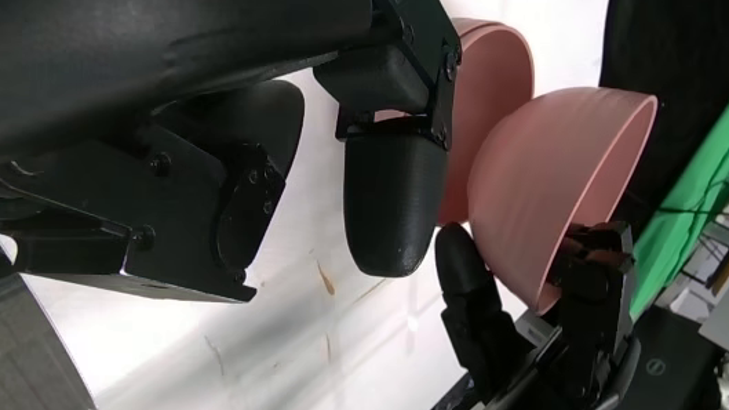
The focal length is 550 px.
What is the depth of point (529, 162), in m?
0.242
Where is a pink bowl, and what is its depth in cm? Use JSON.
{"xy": [554, 166], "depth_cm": 23.2}
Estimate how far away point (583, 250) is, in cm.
24.4
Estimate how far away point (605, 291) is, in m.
0.224
